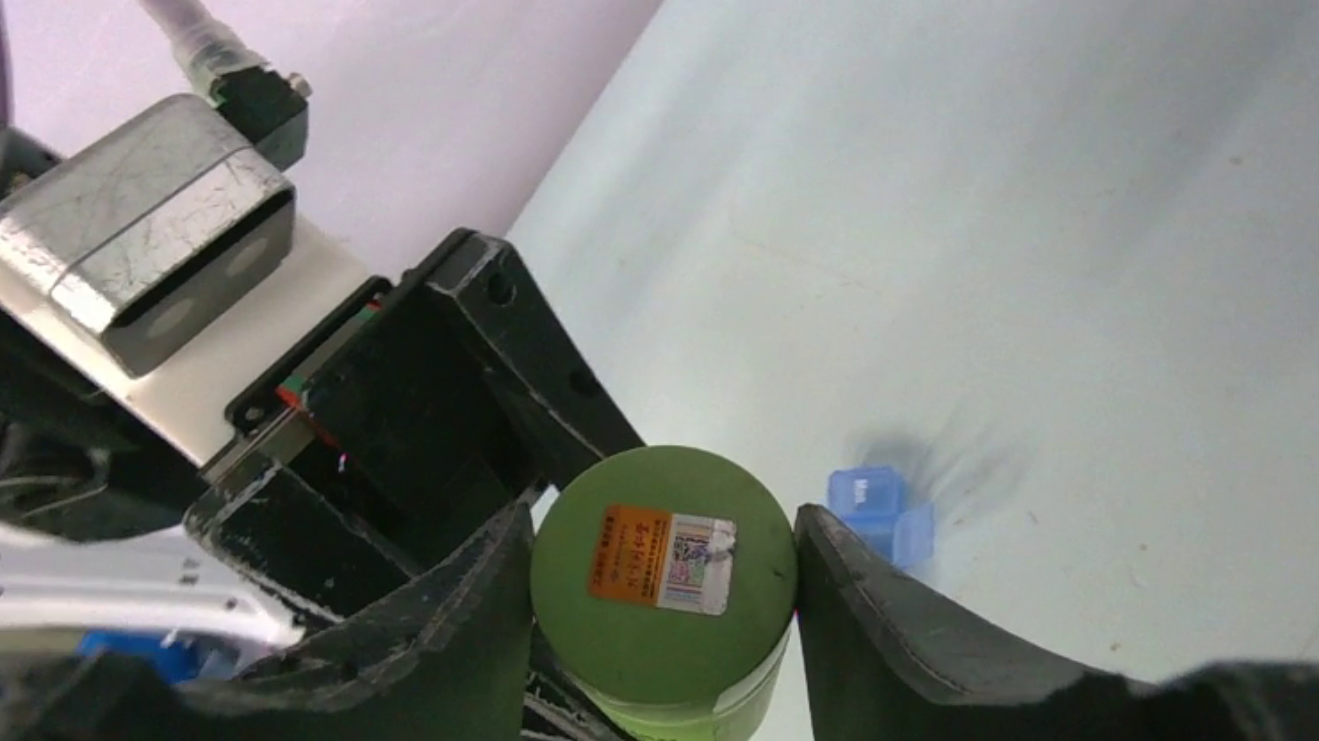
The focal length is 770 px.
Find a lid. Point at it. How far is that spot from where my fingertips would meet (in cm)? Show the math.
Where the fingertips would meet: at (670, 519), depth ≈ 14.9 cm
Lid: at (658, 654), depth ≈ 12.0 cm
Forward = object depth − fingertip depth = 12.0 − 14.9 = -2.9 cm
Right of the fingertips ≈ -0.2 cm
Down from the fingertips ≈ 1.8 cm
Total distance = √(forward² + right² + down²) = √((-2.9)² + (-0.2)² + 1.8²) = 3.4 cm
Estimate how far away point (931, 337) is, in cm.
45.9
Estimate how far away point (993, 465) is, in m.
0.41
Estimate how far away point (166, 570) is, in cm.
43.7
